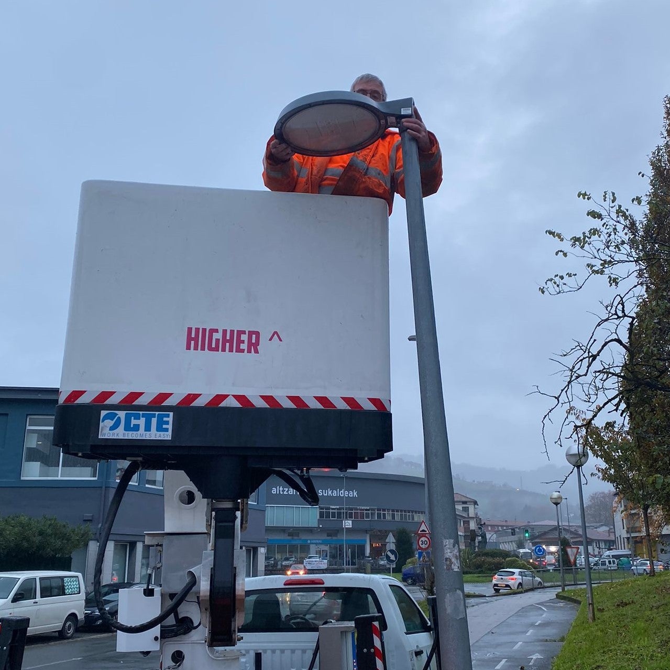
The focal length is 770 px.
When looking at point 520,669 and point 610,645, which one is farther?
point 520,669

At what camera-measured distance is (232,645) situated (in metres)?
4.11

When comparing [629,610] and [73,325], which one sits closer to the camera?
[73,325]

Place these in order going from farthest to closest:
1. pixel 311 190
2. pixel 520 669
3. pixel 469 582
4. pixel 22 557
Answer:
pixel 469 582
pixel 22 557
pixel 520 669
pixel 311 190

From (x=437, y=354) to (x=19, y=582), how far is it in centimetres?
1816

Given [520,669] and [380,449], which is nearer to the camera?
[380,449]

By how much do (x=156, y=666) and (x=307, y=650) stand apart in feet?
34.2

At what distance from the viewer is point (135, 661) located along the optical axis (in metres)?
16.1

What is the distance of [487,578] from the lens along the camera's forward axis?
62752 millimetres

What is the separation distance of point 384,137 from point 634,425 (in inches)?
308

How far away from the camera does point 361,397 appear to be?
13.8ft

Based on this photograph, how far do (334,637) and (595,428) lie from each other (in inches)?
216

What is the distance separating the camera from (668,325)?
9185mm

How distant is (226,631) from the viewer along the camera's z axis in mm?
4111

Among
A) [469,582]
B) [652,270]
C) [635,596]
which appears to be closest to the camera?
[652,270]

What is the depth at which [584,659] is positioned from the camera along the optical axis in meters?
11.4

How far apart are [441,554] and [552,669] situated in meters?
9.04

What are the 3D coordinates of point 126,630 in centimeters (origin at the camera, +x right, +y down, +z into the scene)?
(-109, 155, 408)

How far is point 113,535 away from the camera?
29.3 meters

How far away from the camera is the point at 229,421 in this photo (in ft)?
13.2

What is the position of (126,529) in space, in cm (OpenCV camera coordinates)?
(-807, 753, 3008)

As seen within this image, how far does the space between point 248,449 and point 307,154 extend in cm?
186

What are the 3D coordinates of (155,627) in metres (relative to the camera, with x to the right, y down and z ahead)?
(-0.96, 1.57, 4.17)
